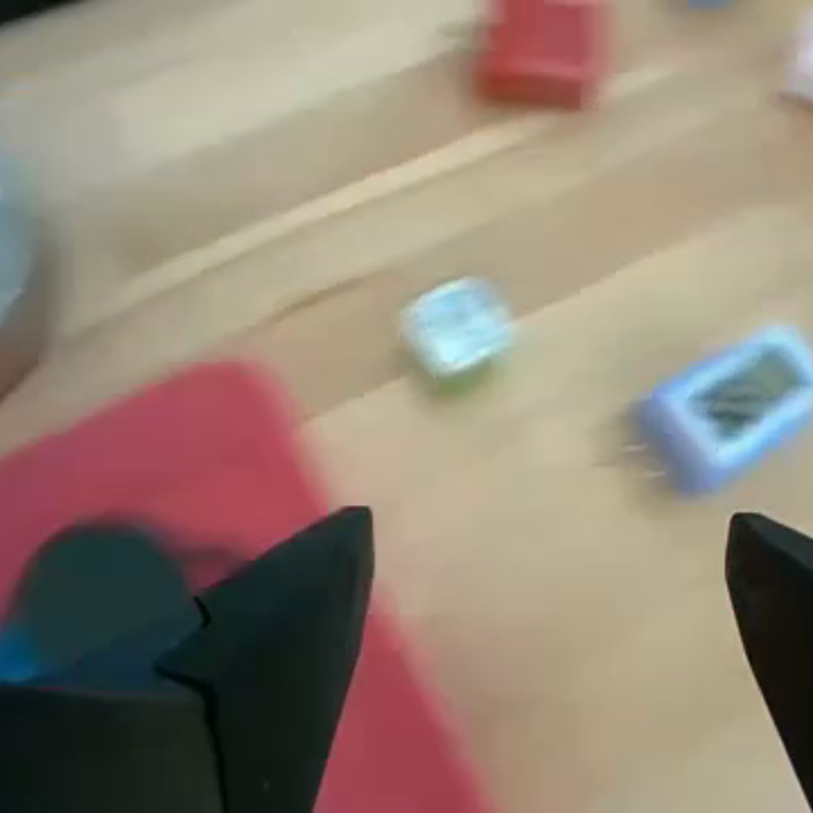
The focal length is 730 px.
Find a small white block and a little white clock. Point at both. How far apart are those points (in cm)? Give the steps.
Small white block: at (459, 333), depth ≈ 28.5 cm
Little white clock: at (739, 405), depth ≈ 28.9 cm
Difference in the image plane ≈ 11.4 cm
Depth difference = 28.9 - 28.5 = 0.4 cm
Straight-line distance = √(difference in the image plane² + depth difference²) = √(11.4² + 0.4²) = 11.4 cm
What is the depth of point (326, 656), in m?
0.09
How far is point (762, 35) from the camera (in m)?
0.39
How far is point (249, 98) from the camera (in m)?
0.34
